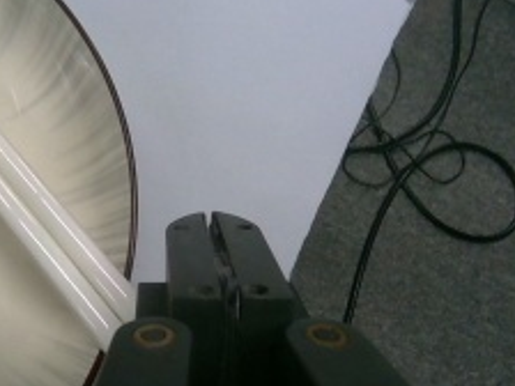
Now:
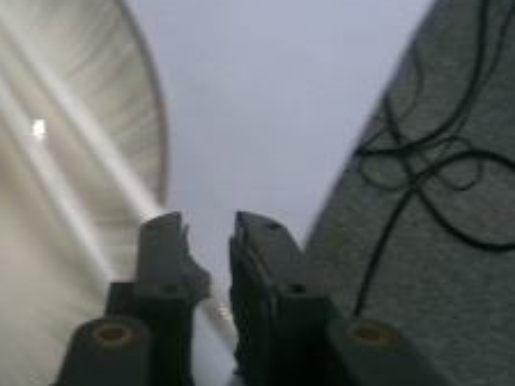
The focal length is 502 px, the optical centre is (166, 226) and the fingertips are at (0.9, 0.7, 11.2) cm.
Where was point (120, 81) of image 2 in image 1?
[83, 113]
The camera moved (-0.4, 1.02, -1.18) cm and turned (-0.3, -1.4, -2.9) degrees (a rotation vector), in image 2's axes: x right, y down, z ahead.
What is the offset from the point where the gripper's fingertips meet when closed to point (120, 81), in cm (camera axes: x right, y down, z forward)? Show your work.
In image 1: (83, 113)
Lens distortion: small
Without the rotation = (83, 113) rotated by (0.3, 1.4, 2.9) degrees = (101, 107)
Shift in y = 107 − 81 = 26 px
Pixels from centre = 107 − 226 = -119 px
Depth = (focal length × move down − pixels from centre × move ahead) / shift = (502 × 1.02 − (-119) × (-1.18)) / 26 = (512.04 − 140.42) / 26 = 371.62 / 26 = 14.3 cm
Right of the camera = (x − centre x) × depth / focal length = (120 − 166) × 14.3 / 502 = -1.3 cm
Down from the camera = (y − centre y) × depth / focal length = (81 − 226) × 14.3 / 502 = -4.1 cm
From the fingertips = (right, down, depth) − fingertips = (-1.3, -4.1, 14.3) − (0.9, 0.7, 11.2) = (-2.2, -4.8, 3.1) cm
Is that point where the fingertips would close? no
